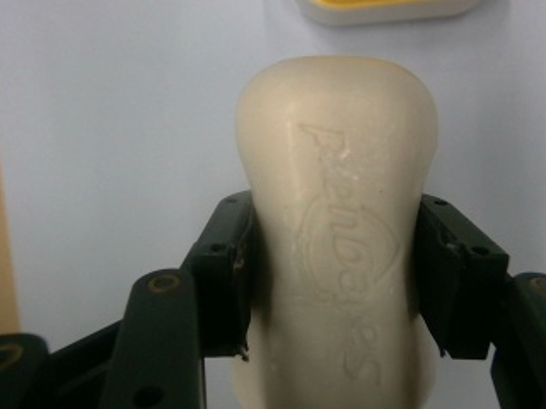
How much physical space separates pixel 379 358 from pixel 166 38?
18.0 centimetres

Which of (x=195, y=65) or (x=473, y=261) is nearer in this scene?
(x=473, y=261)

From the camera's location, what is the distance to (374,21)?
0.17 meters

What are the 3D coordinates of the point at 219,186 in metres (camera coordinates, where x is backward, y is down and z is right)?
(-0.194, -0.009, -0.027)

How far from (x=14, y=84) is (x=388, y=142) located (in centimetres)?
20.6

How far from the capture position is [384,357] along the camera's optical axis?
0.233 ft

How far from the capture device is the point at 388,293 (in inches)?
2.81

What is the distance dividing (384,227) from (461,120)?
14.1cm

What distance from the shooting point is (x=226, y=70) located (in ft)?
0.62

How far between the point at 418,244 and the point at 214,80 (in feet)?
0.47

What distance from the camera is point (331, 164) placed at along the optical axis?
70 mm

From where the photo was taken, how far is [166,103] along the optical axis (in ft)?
0.63

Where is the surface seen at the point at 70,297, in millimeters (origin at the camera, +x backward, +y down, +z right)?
(-205, 50, -109)

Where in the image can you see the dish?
(386, 9)

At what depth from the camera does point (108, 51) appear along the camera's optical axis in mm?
192

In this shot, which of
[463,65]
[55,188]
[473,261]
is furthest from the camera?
[55,188]

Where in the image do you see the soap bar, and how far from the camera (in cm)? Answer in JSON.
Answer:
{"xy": [340, 247], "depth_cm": 7.0}

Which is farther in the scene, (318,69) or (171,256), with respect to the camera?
(171,256)

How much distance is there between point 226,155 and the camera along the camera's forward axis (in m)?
0.19
